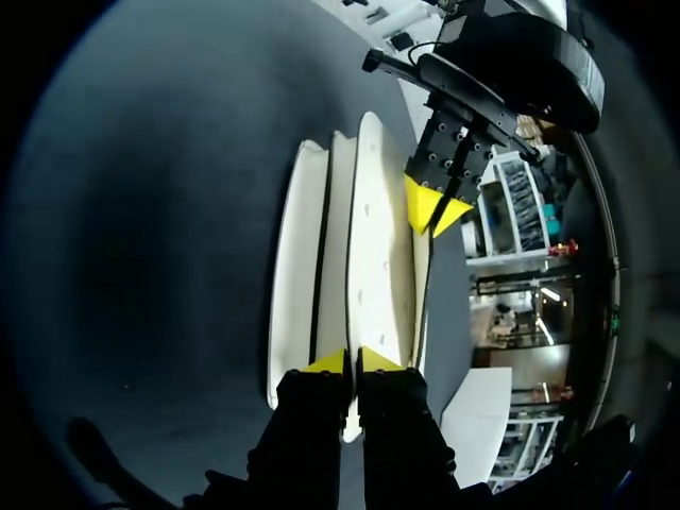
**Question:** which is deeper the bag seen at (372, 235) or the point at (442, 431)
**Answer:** The point at (442, 431)

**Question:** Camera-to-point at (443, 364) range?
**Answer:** About 380mm

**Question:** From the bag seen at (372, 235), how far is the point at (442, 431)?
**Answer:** About 473mm

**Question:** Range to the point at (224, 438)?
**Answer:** About 89mm

